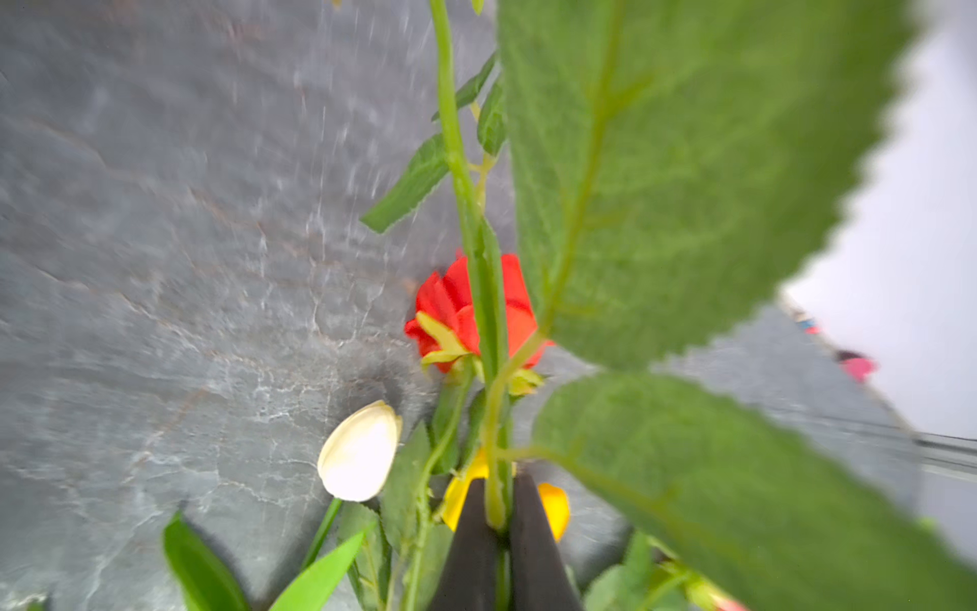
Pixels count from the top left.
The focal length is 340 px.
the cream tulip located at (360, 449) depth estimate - 6 inches
